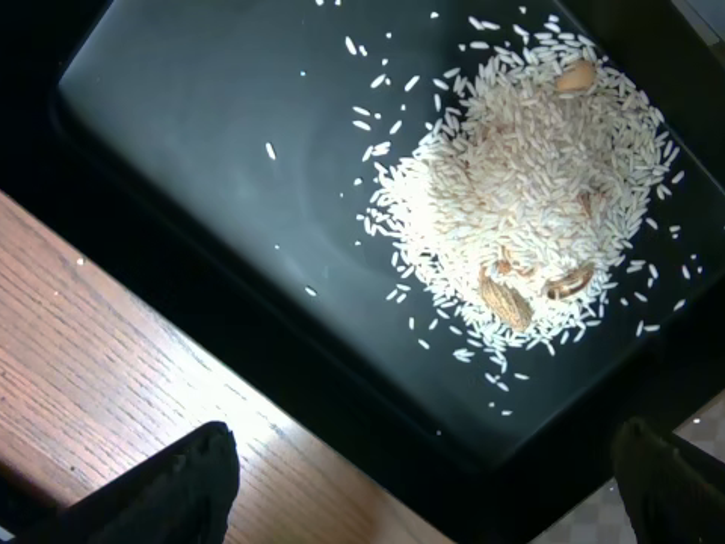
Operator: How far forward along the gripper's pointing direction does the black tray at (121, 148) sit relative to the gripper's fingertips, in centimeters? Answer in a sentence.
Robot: Measured along the approach axis, the fingertips are short of the black tray at (121, 148) by 12.4 centimeters.
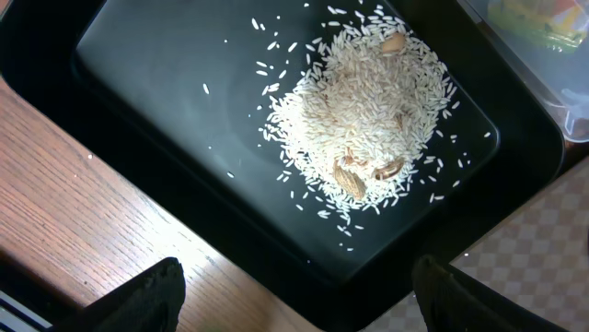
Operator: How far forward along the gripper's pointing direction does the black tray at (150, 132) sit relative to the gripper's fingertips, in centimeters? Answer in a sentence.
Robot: Measured along the approach axis, the fingertips are short of the black tray at (150, 132) by 12.0 centimeters.
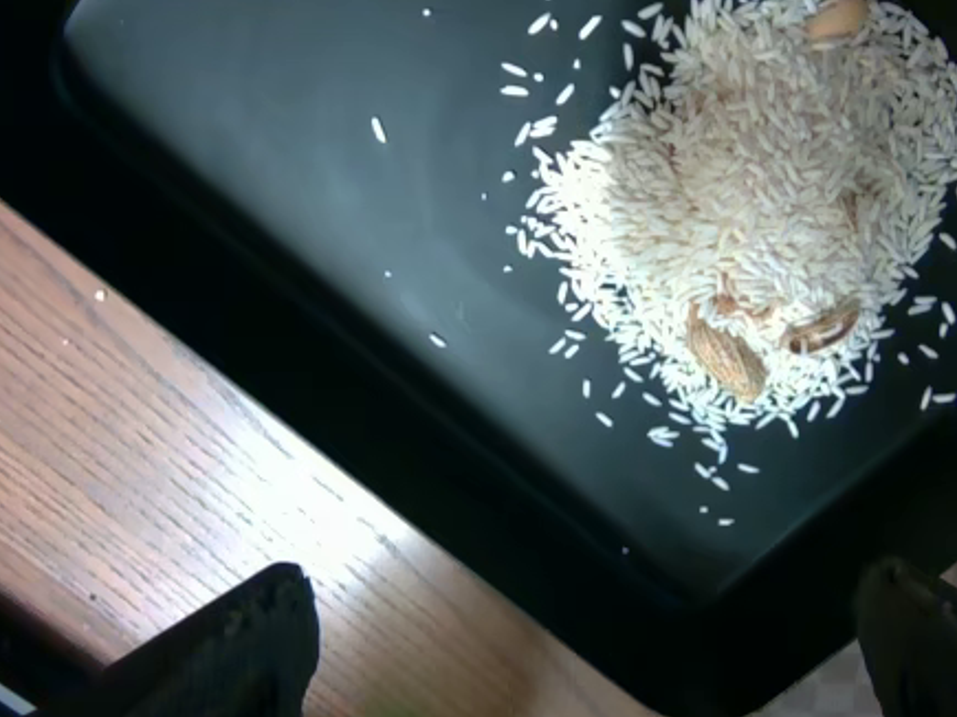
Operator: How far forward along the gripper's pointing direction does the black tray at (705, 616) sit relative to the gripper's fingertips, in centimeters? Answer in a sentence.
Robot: Measured along the approach axis, the fingertips are short of the black tray at (705, 616) by 9.8 centimeters.
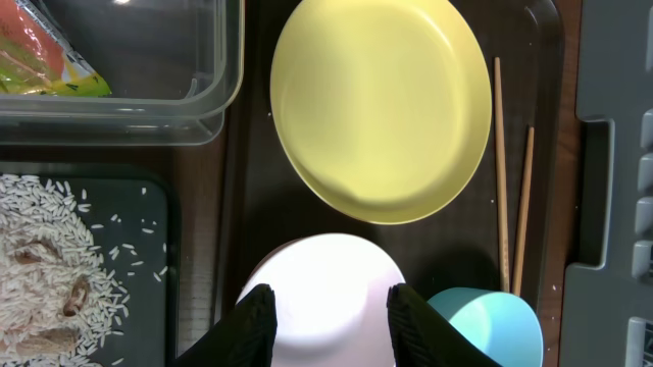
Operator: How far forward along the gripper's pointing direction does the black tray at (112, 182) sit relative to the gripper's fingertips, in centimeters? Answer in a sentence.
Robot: Measured along the approach axis, the fingertips are short of the black tray at (112, 182) by 10.8 centimeters.
